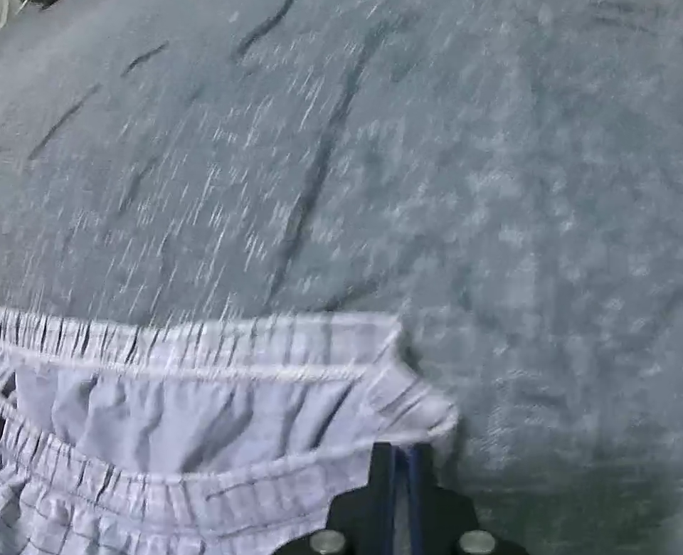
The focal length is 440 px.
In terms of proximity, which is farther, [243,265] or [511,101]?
[511,101]

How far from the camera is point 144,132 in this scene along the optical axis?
319mm

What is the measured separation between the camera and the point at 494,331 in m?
0.193

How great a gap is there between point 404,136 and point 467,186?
0.057 metres

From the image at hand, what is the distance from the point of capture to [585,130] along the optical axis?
25.5cm

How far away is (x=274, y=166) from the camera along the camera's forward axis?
275 mm

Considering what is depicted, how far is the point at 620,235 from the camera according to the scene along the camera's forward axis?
20.7cm

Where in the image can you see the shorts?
[131, 469]

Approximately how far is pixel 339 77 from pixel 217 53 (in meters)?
0.141

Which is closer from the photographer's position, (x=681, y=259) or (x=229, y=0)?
(x=681, y=259)

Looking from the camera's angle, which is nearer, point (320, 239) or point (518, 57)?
point (320, 239)

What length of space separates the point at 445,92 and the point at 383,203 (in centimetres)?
11.5

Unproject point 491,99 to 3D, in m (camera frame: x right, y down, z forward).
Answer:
(0.100, -0.129, 0.282)

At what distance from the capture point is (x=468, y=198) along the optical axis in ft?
0.779

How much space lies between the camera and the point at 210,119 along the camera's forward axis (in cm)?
31.3

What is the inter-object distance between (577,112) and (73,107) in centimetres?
46.8

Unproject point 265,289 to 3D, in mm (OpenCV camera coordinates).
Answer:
(-40, 6, 228)

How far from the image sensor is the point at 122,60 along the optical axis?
414mm
